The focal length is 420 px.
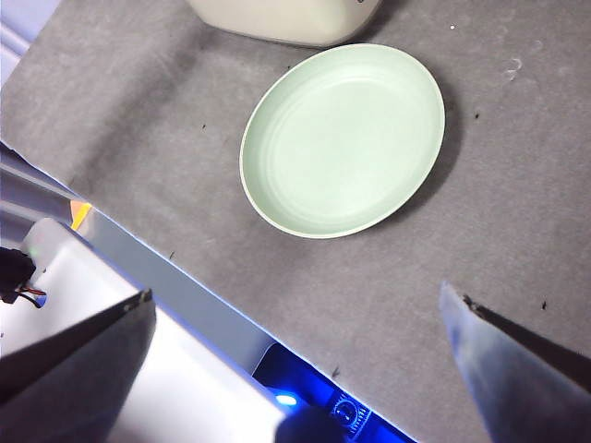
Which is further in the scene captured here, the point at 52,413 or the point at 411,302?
the point at 411,302

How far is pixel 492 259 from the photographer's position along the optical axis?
1.029ft

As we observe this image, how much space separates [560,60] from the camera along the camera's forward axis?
13.38 inches

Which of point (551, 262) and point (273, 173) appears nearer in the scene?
point (551, 262)

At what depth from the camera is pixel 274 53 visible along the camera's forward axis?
19.01 inches

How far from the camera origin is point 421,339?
0.317m

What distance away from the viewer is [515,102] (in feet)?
1.127

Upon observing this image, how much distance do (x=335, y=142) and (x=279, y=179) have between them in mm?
67

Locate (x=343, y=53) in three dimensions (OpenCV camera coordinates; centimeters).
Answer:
(4.0, -16.3, 41.0)

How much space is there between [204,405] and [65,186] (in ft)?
1.209

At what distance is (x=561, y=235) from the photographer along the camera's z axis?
11.79 inches

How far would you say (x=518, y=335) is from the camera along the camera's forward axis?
0.101 meters

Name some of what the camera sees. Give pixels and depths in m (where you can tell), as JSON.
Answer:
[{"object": "plate", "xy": [342, 138], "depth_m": 0.401}, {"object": "blue light", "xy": [287, 400]}]

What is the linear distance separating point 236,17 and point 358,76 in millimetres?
160

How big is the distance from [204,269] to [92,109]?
333mm

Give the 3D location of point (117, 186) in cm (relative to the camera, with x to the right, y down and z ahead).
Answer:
(-22.9, -4.1, 51.7)

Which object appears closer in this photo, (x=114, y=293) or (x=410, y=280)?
(x=410, y=280)

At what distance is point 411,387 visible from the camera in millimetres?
309
